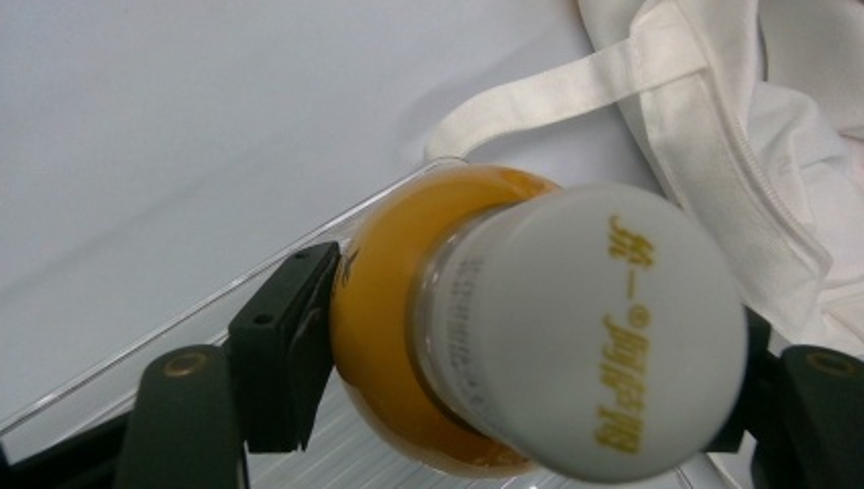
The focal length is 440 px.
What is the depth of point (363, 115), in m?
0.220
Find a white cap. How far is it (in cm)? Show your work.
Position in the image: (583, 343)
Edge pixels: (525, 455), (655, 197)
Size in the image = √((655 - 525)² + (455 - 197)²) = 289 px
True size ≈ 3.3 cm
Depth = focal length × true size / size in the image = 440 × 3.3 / 289 = 5.0 cm
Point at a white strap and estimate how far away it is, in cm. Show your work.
Position in the image: (659, 56)
Edge pixels: (428, 142), (694, 42)
Size in the image = √((694 - 428)² + (142 - 42)²) = 284 px
True size ≈ 12.3 cm
Depth = focal length × true size / size in the image = 440 × 12.3 / 284 = 19.1 cm
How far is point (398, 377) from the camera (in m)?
0.075
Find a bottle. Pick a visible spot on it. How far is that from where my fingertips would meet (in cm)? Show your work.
Where the fingertips would meet: pixel (469, 274), depth ≈ 11.4 cm
Bottle: pixel (538, 335), depth ≈ 4.9 cm
Forward = object depth - fingertip depth = 4.9 - 11.4 = -6.5 cm
Right of the fingertips ≈ 0.2 cm
Down from the fingertips ≈ 0.3 cm
Distance = √(forward² + right² + down²) = √((-6.5)² + 0.2² + 0.3²) = 6.5 cm
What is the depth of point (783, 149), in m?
0.199
